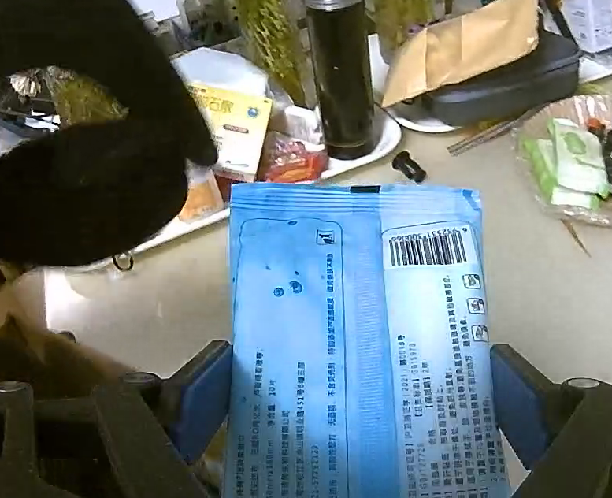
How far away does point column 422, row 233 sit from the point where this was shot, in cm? 15.6 cm
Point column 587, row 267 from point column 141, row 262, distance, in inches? 17.6 in
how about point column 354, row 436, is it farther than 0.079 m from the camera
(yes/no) yes
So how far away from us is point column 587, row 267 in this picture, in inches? 19.9 in
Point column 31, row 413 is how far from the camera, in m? 0.081 m
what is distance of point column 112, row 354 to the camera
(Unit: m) 0.531 m
